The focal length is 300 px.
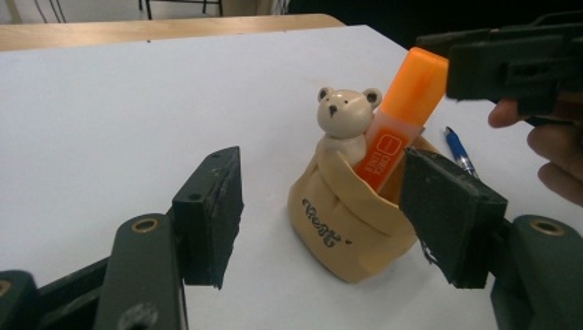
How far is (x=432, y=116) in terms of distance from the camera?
1.221ft

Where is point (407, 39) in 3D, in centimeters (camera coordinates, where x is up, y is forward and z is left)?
(47.4, 111.5, -43.6)

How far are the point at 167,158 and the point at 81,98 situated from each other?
0.10 metres

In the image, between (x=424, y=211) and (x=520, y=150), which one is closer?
(x=424, y=211)

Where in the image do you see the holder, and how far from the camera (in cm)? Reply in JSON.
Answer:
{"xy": [344, 227], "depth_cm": 15.9}

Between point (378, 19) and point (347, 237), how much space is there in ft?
3.98

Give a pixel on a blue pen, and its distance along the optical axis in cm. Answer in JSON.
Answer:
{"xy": [457, 150], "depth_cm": 31.2}

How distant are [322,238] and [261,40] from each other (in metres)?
0.33

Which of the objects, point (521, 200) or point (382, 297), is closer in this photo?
point (382, 297)

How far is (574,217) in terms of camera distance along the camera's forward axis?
0.29 m

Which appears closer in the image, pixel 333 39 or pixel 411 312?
pixel 411 312

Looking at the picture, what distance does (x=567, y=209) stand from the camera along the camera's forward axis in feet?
0.96

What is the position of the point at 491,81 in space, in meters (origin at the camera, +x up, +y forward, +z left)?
(0.035, 0.124, -0.084)

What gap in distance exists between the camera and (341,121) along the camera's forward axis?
0.14 meters

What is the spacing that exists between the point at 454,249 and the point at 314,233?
118mm

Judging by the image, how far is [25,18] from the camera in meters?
1.15

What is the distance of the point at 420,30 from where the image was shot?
1060mm

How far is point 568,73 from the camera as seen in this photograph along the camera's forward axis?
0.384 feet

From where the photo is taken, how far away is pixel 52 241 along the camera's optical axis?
0.16 m
